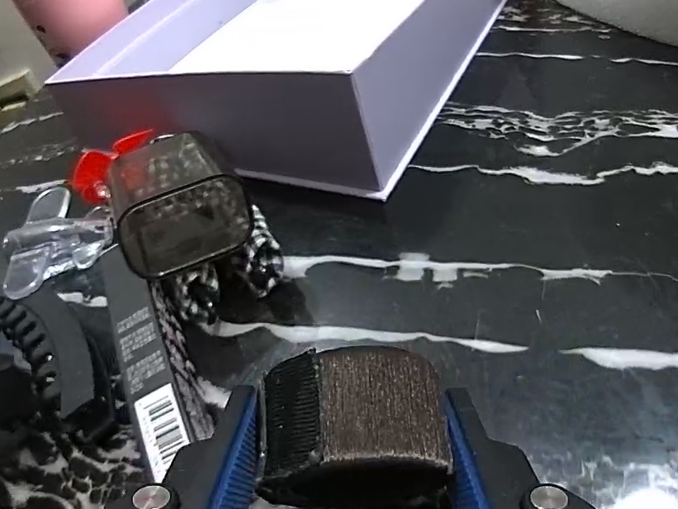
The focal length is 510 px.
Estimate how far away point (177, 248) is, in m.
0.166
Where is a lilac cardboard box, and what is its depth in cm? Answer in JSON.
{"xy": [317, 50], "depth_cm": 29.7}
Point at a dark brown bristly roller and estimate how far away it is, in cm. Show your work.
Pixel: (353, 419)
Opposite edges: (263, 427), (446, 427)
Size in pixels = 446 - 263 = 183 px
Physical size ~ 3.6 cm
Depth = focal length * physical size / size in pixels = 510 * 3.6 / 183 = 10.0 cm
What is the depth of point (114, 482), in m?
0.148
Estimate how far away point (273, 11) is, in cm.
36.3
